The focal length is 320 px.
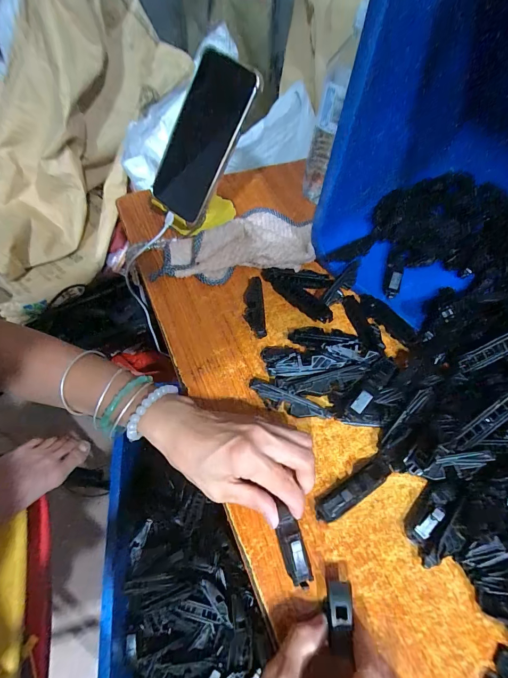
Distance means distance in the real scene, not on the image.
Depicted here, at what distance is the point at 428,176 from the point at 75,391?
558mm

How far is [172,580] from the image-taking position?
1.691 feet

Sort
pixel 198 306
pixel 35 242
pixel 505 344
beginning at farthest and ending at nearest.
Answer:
pixel 35 242 → pixel 198 306 → pixel 505 344

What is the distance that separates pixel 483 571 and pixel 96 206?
3.359 ft

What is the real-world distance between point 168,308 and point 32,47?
24.62 inches

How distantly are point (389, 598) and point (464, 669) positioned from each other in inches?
2.36

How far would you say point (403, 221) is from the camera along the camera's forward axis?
1.392 feet

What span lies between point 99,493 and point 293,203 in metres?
0.787

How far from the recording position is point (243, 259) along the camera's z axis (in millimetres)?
384

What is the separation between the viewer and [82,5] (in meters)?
0.547

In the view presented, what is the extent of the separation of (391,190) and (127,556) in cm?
69.7

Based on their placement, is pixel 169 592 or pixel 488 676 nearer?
pixel 488 676

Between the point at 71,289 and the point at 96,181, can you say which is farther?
the point at 96,181

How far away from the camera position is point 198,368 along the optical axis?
33.4 centimetres

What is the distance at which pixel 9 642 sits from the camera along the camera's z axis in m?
0.372

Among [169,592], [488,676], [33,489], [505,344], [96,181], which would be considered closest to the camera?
[488,676]

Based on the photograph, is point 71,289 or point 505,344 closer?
point 505,344

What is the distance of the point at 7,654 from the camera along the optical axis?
365 millimetres

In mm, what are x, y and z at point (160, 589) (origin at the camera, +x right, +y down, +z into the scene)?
(-146, 392, 506)

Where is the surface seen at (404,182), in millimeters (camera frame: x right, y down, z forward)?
(216, -224, 463)

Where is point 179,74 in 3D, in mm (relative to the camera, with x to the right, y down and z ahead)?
(-157, -557, 682)

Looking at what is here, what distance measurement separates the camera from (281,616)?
237 mm

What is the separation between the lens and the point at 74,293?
0.654 metres
